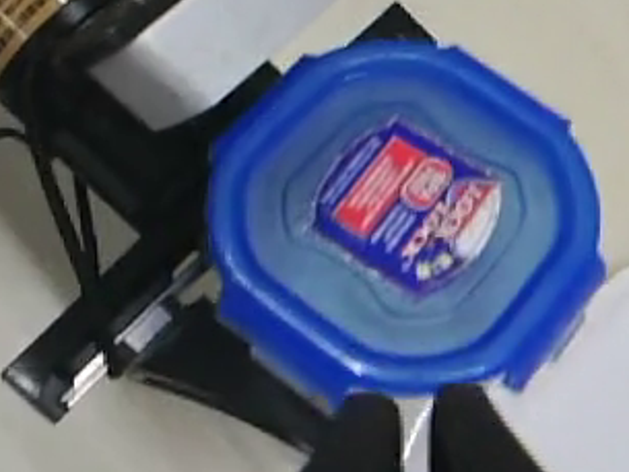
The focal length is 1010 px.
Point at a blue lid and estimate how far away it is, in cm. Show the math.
Pixel: (403, 205)
Edges: (211, 237), (597, 199)
Apparent size = sqrt((597 - 211)**2 + (237 - 199)**2) = 388 px
Real size ~ 9.7 cm
Depth = focal length * real size / apparent size = 1010 * 9.7 / 388 = 25.2 cm
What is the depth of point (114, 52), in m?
0.24
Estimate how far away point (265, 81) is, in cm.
27.8
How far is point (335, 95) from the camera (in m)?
0.27
